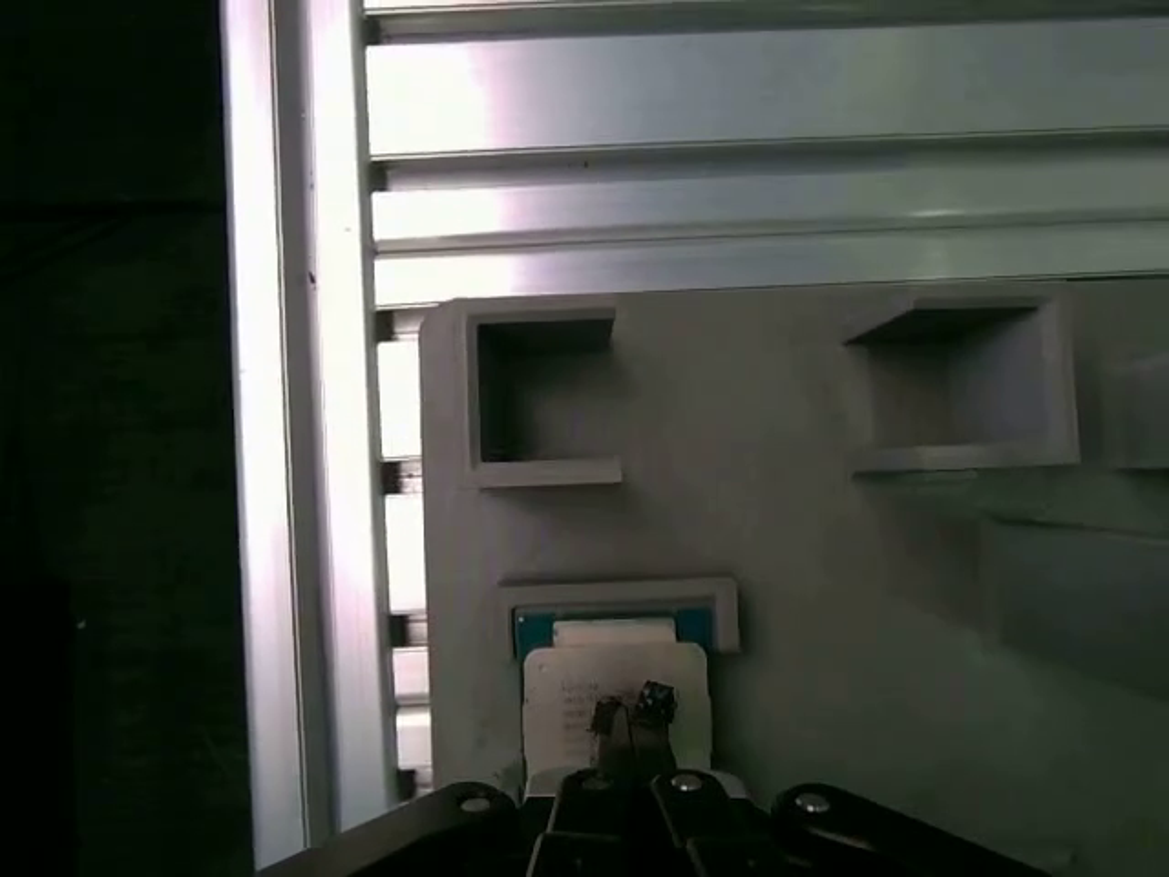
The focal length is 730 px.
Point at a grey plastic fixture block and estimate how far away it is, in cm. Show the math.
Location: (968, 379)
Edge pixels: (866, 385), (1073, 376)
Apparent span = sqrt((1073 - 866)^2 + (385 - 376)^2) = 207 px
Physical span: about 4.7 cm
Depth = focal length * physical span / apparent span = 730 * 4.7 / 207 = 16.6 cm
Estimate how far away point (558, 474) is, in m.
0.14
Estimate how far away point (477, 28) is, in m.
0.20
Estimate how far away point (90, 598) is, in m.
1.00
